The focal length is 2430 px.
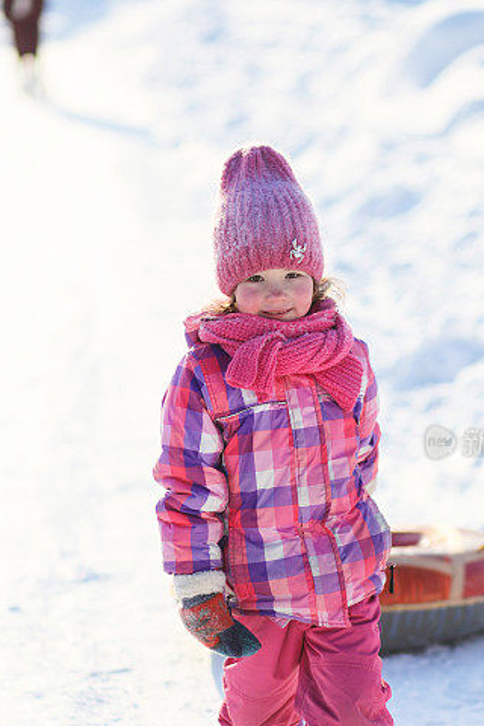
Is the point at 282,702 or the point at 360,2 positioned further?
the point at 360,2

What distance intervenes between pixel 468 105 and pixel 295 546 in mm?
14296

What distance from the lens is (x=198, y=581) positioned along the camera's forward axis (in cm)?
533

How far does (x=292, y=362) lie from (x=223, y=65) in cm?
2444

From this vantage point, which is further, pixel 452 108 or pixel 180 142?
pixel 180 142

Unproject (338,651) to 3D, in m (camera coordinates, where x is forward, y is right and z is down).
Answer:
(5.59, 0.22, 0.66)

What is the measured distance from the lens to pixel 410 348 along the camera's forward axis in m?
12.8

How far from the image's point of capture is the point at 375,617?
18.9ft

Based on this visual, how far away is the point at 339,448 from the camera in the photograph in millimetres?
5542

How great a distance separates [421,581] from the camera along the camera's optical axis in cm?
788

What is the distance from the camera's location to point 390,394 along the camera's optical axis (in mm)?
12269

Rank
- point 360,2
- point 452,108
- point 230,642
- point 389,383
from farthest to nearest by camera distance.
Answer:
point 360,2 → point 452,108 → point 389,383 → point 230,642

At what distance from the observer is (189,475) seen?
17.6 ft

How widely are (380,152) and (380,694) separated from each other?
13.5 m

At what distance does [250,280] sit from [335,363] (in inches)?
12.0

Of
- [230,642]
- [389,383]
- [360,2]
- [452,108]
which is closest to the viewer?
[230,642]

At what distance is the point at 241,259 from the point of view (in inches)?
217

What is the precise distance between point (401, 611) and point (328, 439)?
2.43 meters

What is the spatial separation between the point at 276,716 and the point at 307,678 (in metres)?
0.24

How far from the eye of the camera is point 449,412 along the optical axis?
11515mm

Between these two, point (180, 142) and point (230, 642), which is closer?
point (230, 642)

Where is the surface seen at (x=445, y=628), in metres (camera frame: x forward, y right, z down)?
(7.91, 0.66, 0.87)

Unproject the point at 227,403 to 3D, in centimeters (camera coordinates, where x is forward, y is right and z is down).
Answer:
(541, -3, 9)
